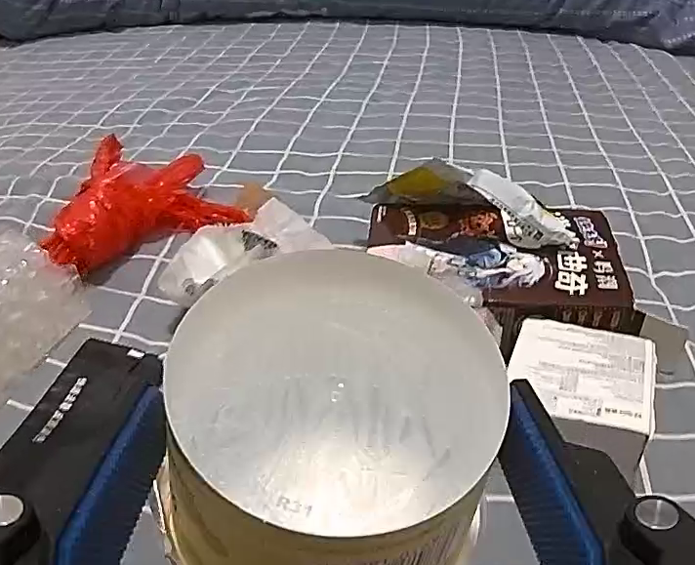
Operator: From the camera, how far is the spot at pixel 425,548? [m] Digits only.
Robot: 0.098
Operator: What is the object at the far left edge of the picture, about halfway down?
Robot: Clear bubble wrap
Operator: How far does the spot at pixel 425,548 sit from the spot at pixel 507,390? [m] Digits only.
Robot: 0.032
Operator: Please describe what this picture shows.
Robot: A gripper with blue-lined fingers is positioned around a cylindrical container with a silvery end, with boxes, wrappers, a red plastic bag and bubble wrap lying on a grey cloth with a white grid pattern.
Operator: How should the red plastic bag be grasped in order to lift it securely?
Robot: By pinching its gathered plastic
